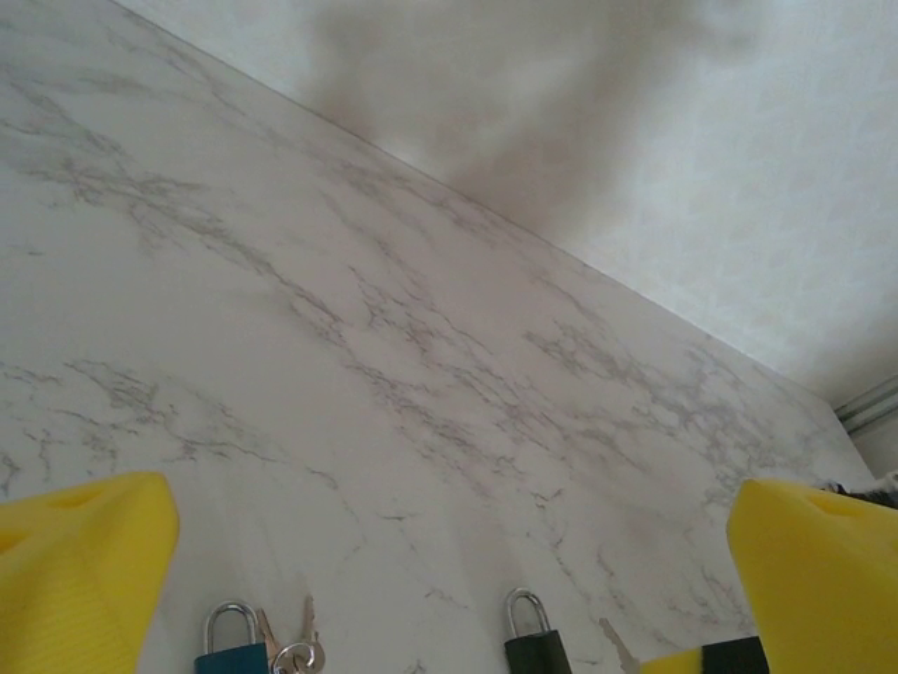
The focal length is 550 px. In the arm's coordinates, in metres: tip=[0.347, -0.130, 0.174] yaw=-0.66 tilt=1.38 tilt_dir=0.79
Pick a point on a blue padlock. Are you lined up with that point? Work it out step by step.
Blue padlock: pixel (232, 646)
Spot straight below the gripper: below the picture
Offset right in the picture ≈ 0.003 m
Offset up in the picture ≈ 0.020 m
Picture right, in the arm's axes = (cos(yaw), sin(yaw)) = (cos(-0.66), sin(-0.66)) = (0.790, -0.613)
Picture up, in the arm's axes = (-sin(yaw), cos(yaw)) = (0.613, 0.790)
Move = offset right · picture right + offset up · picture up = 0.003 · (0.790, -0.613) + 0.020 · (0.613, 0.790) = (0.015, 0.014) m
New position = tip + move = (0.347, -0.130) + (0.015, 0.014) = (0.362, -0.116) m
Length of the move = √(0.015² + 0.014²) = 0.021 m
Lined up (within 0.02 m)? 0.021 ≥ 0.02, so no
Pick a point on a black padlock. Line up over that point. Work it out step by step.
Black padlock: pixel (533, 643)
Spot straight below the gripper: below the picture
Offset right in the picture ≈ 0.140 m
Offset up in the picture ≈ 0.044 m
Picture right, in the arm's axes = (cos(yaw), sin(yaw)) = (cos(-0.66), sin(-0.66)) = (0.790, -0.613)
Picture up, in the arm's axes = (-sin(yaw), cos(yaw)) = (0.613, 0.790)
Move = offset right · picture right + offset up · picture up = 0.140 · (0.790, -0.613) + 0.044 · (0.613, 0.790) = (0.138, -0.051) m
New position = tip + move = (0.347, -0.130) + (0.138, -0.051) = (0.485, -0.181) m
Length of the move = √(0.138² + (-0.051)²) = 0.147 m
Lined up already (within 0.02 m)? 0.147 ≥ 0.02, so no
